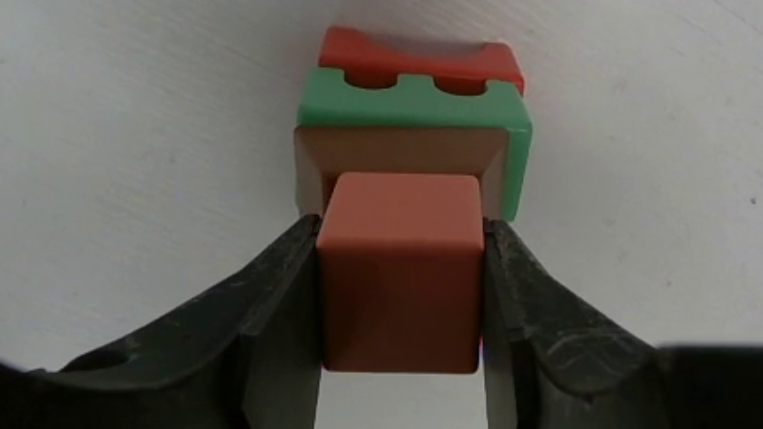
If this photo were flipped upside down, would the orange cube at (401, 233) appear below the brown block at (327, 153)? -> no
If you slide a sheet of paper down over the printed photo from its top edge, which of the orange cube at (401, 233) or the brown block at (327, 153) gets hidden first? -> the brown block
